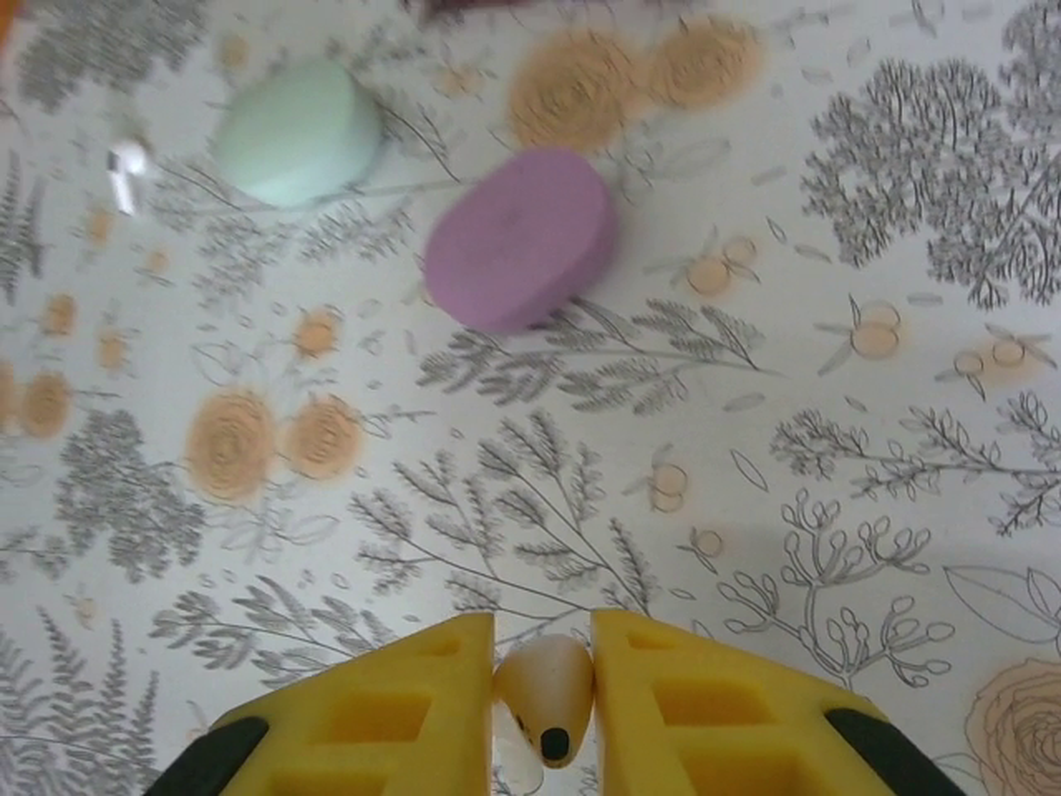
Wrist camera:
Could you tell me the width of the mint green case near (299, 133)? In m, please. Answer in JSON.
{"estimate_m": 0.061}
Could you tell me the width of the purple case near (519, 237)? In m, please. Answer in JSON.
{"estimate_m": 0.059}
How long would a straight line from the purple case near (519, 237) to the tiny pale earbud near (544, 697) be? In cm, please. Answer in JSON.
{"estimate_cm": 13.2}
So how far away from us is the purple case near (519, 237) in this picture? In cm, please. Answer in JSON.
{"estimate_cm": 18.2}
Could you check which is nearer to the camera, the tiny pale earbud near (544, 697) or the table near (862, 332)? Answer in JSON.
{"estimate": "tiny pale earbud"}
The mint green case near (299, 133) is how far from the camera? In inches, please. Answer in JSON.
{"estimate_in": 8.5}
